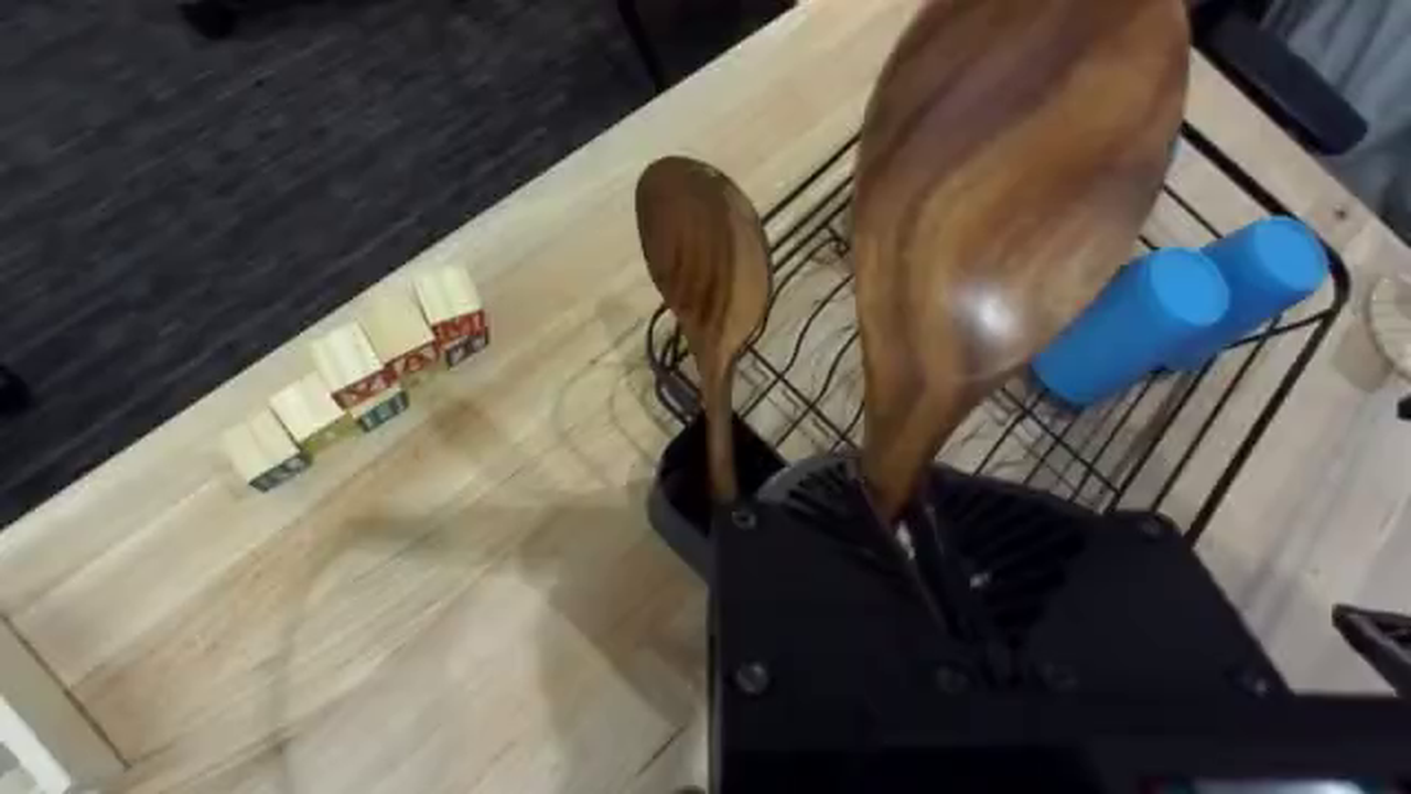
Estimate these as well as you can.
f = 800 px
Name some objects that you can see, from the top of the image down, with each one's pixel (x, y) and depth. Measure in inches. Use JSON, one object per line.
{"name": "wooden spoon", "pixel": [704, 243], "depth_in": 12.6}
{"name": "blue cup", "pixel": [1268, 265], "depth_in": 18.9}
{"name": "small wooden toy block", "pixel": [450, 303], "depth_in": 17.2}
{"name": "blue cup", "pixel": [1156, 305], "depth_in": 17.9}
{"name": "small wooden toy block", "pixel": [395, 327], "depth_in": 16.8}
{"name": "small wooden toy block", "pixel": [345, 358], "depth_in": 16.4}
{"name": "small wooden toy block", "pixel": [307, 409], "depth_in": 17.0}
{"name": "small wooden toy block", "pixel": [369, 415], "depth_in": 17.8}
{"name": "black wire dish rack", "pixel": [1173, 444], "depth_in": 22.6}
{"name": "small wooden toy block", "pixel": [259, 448], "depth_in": 16.6}

